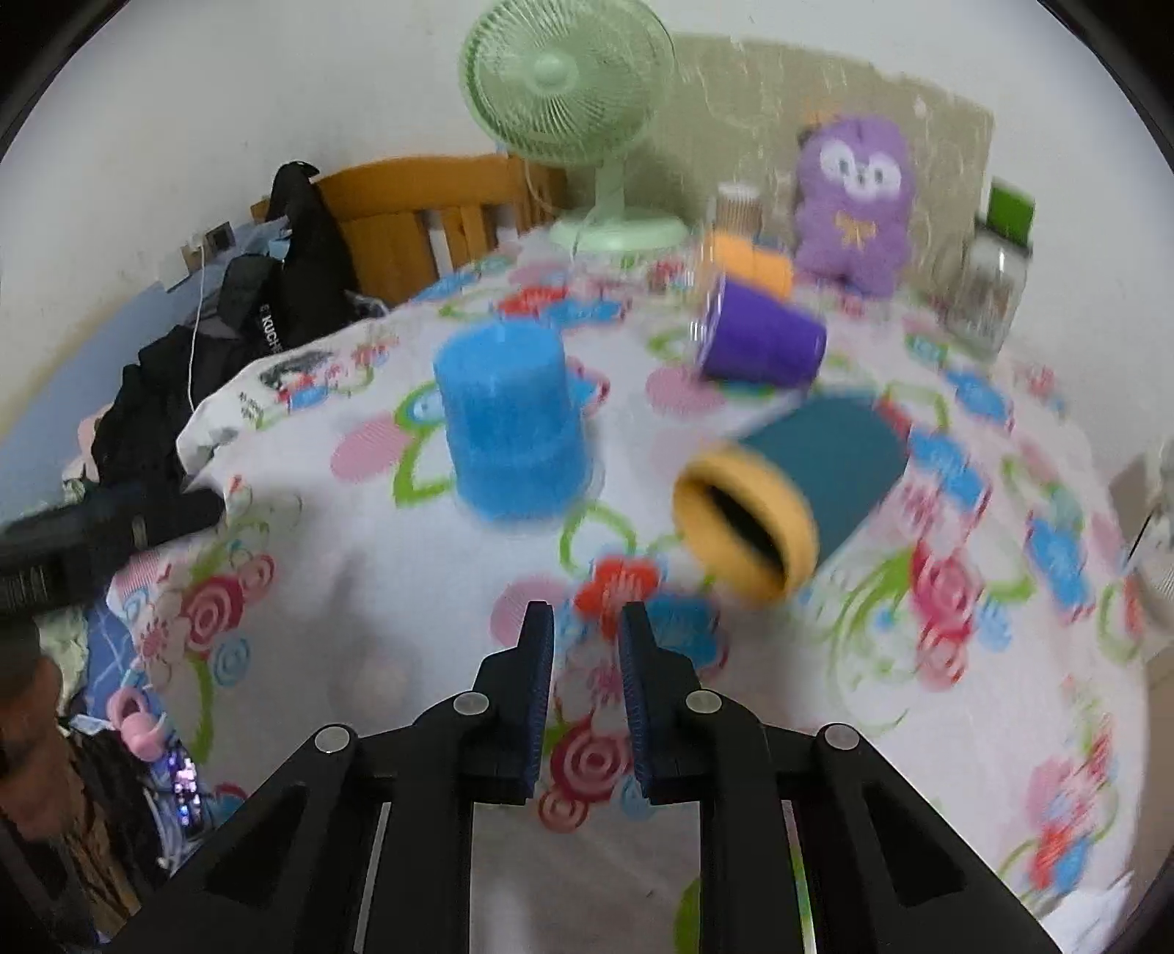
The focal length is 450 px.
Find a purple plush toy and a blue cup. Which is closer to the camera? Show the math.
Purple plush toy: pixel (853, 166), depth ≈ 30.5 cm
Blue cup: pixel (511, 415), depth ≈ 16.5 cm
Depths: 16.5 < 30.5
Answer: blue cup
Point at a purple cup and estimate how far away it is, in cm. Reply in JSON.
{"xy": [756, 339], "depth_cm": 23.2}
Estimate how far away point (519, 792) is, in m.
0.062
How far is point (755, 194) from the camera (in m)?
0.418
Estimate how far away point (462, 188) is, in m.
0.578
